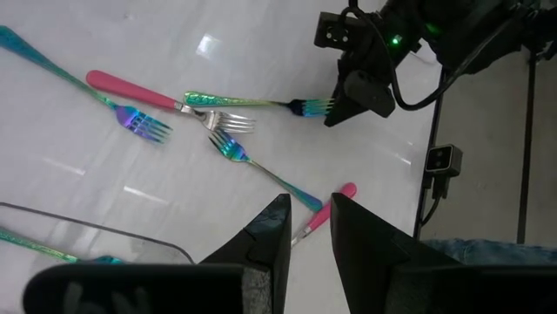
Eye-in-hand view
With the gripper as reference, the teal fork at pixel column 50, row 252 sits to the left.
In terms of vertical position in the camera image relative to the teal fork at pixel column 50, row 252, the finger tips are further up.
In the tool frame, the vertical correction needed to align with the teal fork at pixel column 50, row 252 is 12.1 cm down.
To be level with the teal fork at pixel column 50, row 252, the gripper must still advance 12.6 cm.
